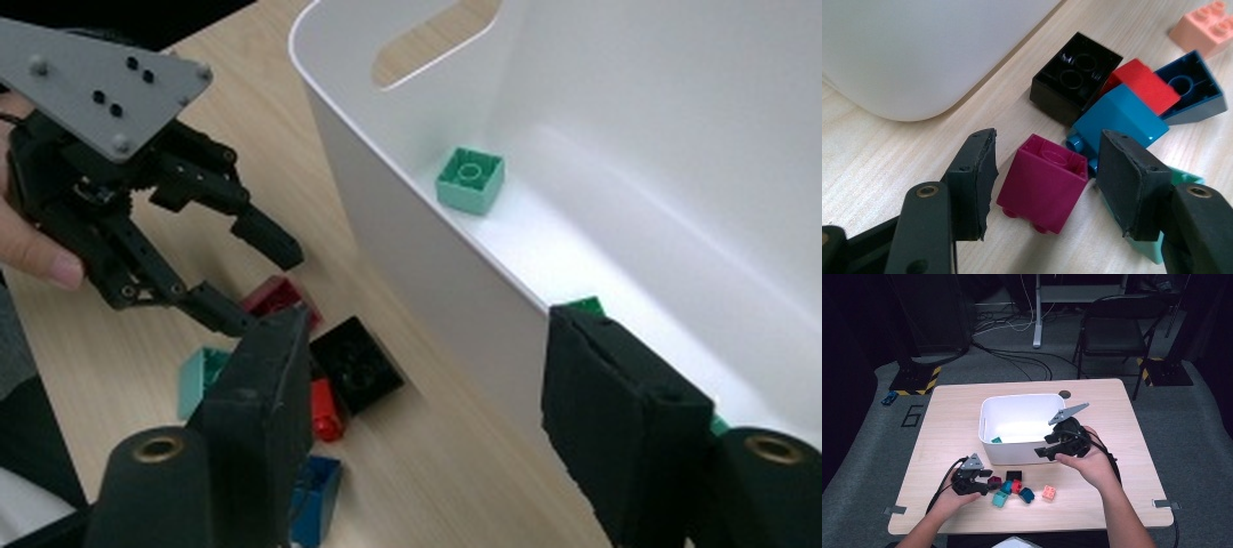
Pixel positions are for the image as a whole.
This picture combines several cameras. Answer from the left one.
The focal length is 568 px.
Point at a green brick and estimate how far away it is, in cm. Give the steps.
Position in the image: (469, 180)
Edges: (441, 174), (501, 189)
Span in the image = √((501 - 441)² + (189 - 174)²) = 62 px
Real span ≈ 3.7 cm
Distance = focal length × real span / span in the image = 568 × 3.7 / 62 = 33.9 cm
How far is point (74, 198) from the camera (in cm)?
24.7
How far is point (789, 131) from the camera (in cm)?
25.5
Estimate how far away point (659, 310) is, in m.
0.30
